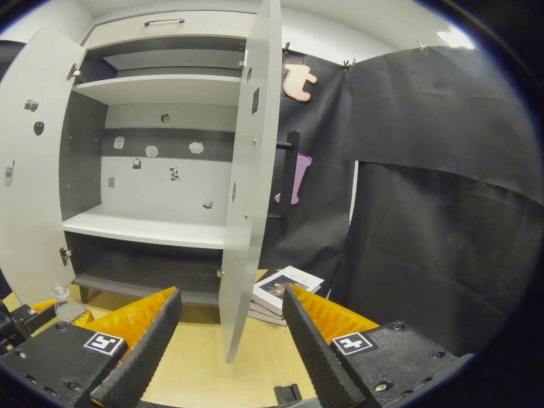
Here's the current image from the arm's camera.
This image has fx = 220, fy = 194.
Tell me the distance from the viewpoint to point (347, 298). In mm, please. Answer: 1067 millimeters
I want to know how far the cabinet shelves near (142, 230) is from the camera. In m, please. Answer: 0.481 meters
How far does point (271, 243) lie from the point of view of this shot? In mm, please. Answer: 1139 millimeters
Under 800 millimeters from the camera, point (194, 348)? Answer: yep
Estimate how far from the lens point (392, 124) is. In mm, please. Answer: 810 millimeters
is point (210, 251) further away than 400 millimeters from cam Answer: yep
